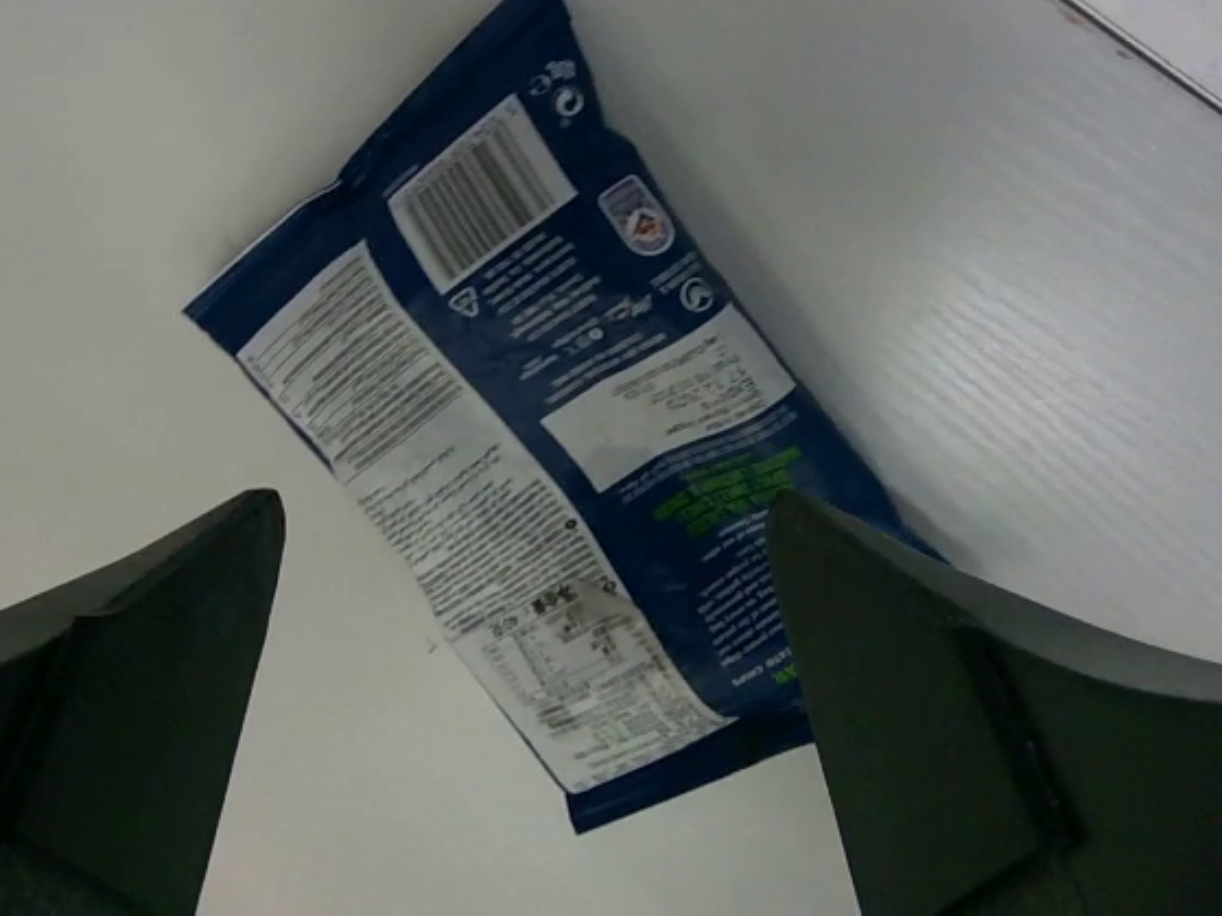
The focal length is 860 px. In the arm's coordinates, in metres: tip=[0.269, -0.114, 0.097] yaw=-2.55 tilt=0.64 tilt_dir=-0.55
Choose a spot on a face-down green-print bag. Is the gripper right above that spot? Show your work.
Face-down green-print bag: at (545, 412)
Spot straight below the gripper: (606, 401)
Error right in the picture ≈ -0.016 m
Error up in the picture ≈ -0.004 m
Picture right, in the arm's axes = (cos(yaw), sin(yaw)) = (cos(-2.55), sin(-2.55)) = (-0.830, -0.558)
Picture up, in the arm's axes = (-sin(yaw), cos(yaw)) = (0.558, -0.830)
Move = error right × picture right + error up × picture up = -0.016 × (-0.830, -0.558) + (-0.004) × (0.558, -0.830) = (0.011, 0.012) m
Goal = tip + move = (0.269, -0.114) + (0.011, 0.012) = (0.280, -0.102) m
Length of the move = √(0.011² + 0.012²) = 0.016 m
Lined up (within 0.02 m)? 0.016 < 0.02, so yes
